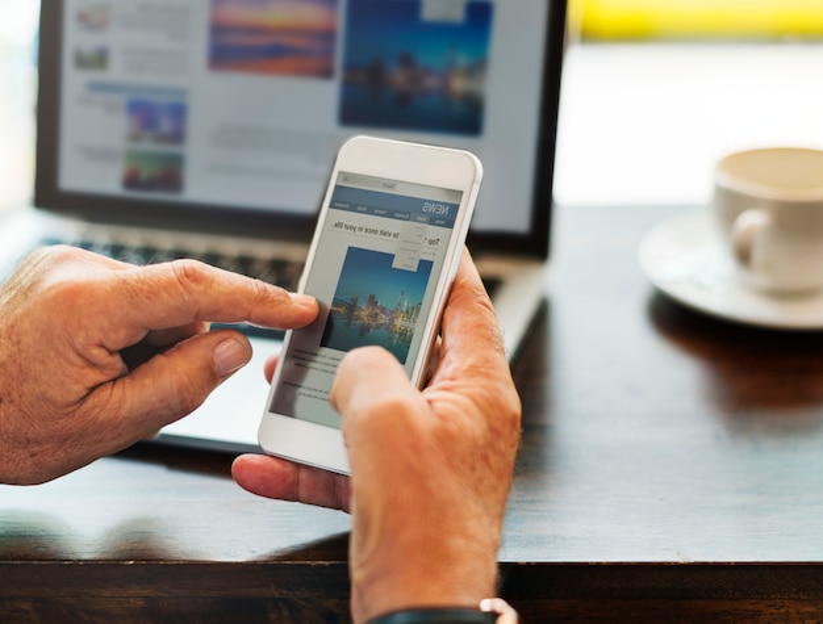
The actual distance between the cup handle near 748,235 and the white smartphone near 370,281 is close to 228 millimeters.
Depth comparison of the white smartphone near 370,281 and the cup handle: the farther is the cup handle.
Between pixel 439,171 and pixel 529,264, the one closer to the camera is pixel 439,171.
In the real scene, pixel 544,361 and pixel 529,264 are separated by 96 millimeters, point to point.
From where the picture was taken, pixel 544,361 is about 764 millimeters away.
The range from the camera to pixel 710,409 is 720 millimeters.
